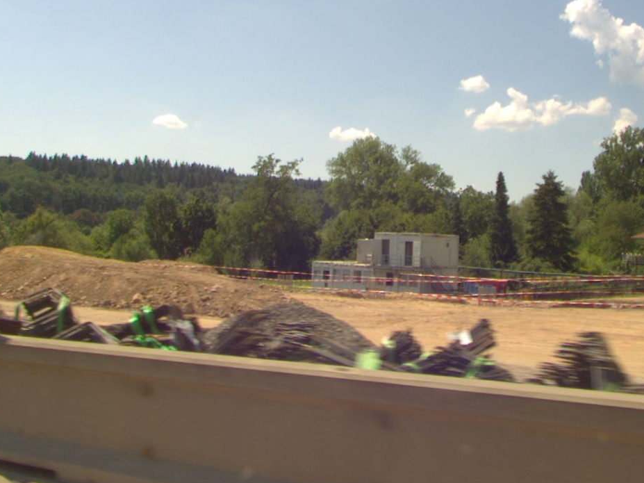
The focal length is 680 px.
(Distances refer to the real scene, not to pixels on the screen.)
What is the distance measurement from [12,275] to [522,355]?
2038 cm

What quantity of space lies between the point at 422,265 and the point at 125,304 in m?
38.1

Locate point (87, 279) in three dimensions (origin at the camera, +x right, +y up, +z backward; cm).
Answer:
(-802, -126, -2374)

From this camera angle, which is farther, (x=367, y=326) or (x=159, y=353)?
(x=367, y=326)

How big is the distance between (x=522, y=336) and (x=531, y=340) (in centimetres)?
75

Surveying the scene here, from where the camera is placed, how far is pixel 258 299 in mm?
21334

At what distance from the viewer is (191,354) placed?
26.3 ft

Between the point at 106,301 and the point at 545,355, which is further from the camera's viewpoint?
the point at 106,301

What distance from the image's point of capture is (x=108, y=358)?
740 centimetres

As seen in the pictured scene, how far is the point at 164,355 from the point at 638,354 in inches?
391

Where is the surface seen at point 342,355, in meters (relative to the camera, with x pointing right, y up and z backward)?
(0.31, -1.67, -10.42)

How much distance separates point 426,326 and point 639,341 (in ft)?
17.0

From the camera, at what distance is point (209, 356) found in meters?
9.45

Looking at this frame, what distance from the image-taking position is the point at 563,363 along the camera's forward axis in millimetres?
12163

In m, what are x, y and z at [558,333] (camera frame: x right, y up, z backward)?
(5.89, -2.19, -16.84)

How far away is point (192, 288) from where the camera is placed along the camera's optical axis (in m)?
21.8

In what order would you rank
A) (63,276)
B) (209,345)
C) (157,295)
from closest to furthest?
(209,345) < (157,295) < (63,276)

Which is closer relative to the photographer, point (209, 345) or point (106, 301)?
point (209, 345)

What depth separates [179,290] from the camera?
71.1 ft

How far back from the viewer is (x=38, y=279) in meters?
24.9

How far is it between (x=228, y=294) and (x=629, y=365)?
41.8 ft

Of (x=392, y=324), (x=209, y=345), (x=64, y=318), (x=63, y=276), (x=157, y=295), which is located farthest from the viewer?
(x=63, y=276)

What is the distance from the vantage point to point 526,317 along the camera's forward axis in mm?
19639
